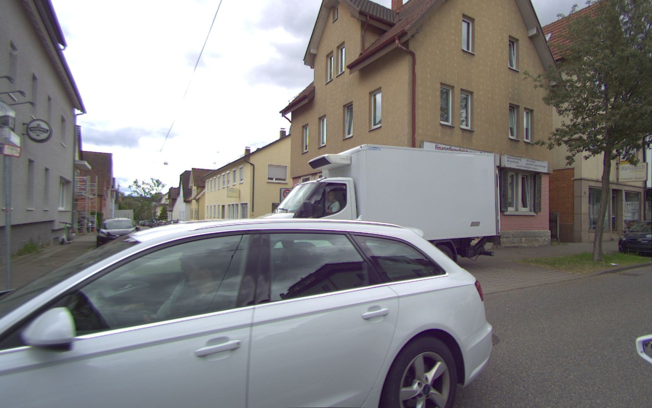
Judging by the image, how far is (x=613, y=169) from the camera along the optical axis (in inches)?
799

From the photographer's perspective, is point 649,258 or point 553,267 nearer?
point 553,267

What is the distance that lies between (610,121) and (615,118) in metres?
0.14

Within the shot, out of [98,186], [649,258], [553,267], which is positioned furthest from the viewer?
[98,186]

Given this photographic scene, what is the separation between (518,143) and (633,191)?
13465 mm

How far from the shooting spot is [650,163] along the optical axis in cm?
2279

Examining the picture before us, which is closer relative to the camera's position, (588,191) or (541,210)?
(541,210)

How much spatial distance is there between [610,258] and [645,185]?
17.0 m

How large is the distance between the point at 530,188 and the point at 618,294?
10464mm

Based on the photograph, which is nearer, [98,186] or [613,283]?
[613,283]

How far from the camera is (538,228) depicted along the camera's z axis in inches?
632

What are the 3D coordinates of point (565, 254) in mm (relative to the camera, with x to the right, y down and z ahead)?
(8591, 1681, 12111)

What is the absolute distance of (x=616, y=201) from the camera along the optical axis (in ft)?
67.7

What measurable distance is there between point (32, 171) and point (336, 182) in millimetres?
13354

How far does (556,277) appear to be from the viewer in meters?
8.10

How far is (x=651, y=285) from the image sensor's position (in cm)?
742

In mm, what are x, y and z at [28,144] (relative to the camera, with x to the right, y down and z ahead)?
(-11333, -2236, 12637)

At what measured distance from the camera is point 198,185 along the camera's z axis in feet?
166

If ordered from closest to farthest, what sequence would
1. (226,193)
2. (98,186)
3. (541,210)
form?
1. (541,210)
2. (226,193)
3. (98,186)

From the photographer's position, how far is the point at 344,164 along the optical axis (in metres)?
7.95

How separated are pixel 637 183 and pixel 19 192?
33021 mm

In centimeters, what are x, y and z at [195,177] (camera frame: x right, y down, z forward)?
(-2012, -420, 5059)

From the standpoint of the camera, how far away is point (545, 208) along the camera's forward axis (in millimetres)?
16511
